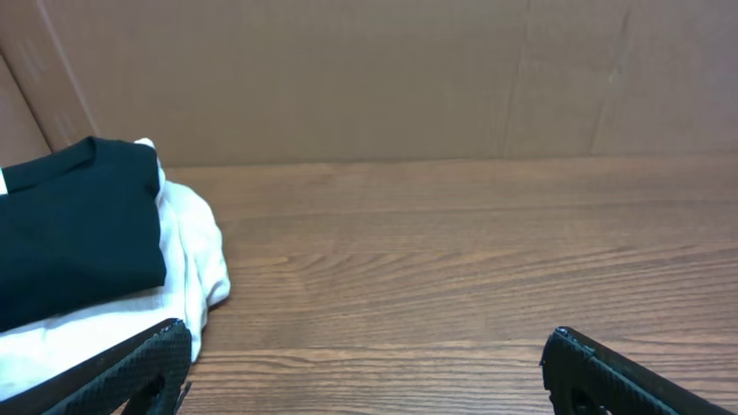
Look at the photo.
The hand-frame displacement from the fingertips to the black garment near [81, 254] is 19.2 centimeters to the left, 6.4 centimeters down and 13.7 centimeters forward.
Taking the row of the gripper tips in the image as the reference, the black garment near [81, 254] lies above it.
